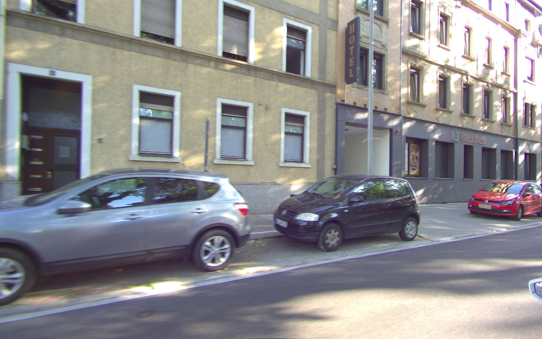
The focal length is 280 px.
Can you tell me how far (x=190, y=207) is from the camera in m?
4.28

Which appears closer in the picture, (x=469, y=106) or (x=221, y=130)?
(x=221, y=130)

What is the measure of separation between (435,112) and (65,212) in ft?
56.0

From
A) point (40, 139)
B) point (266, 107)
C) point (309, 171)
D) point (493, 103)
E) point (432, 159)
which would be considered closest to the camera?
point (40, 139)

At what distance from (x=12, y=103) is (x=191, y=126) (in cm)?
428

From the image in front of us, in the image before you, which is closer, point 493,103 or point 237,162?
point 237,162

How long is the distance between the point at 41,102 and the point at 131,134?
255cm

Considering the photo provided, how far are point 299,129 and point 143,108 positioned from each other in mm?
5719

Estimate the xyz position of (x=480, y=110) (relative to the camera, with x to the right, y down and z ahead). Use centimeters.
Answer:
(1326, -378, 1782)

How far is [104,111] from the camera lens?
7682mm

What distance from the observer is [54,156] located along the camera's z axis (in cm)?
788

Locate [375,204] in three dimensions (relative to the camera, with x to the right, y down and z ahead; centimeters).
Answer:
(230, 72, 624)

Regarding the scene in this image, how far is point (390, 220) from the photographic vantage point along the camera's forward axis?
21.2 ft

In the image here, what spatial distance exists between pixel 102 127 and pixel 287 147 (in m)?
6.20

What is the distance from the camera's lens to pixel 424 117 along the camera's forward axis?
49.1 ft

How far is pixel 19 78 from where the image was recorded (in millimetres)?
7249

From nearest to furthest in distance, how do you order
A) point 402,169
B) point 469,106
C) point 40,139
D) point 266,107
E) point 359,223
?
1. point 359,223
2. point 40,139
3. point 266,107
4. point 402,169
5. point 469,106

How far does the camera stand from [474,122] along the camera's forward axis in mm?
17479

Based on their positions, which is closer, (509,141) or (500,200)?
(500,200)

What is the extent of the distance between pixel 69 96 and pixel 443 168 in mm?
18014

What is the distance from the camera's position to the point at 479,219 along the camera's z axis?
9.85 metres

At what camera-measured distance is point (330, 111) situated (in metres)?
11.6

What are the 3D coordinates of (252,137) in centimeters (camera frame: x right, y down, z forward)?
(-74, -117, 987)
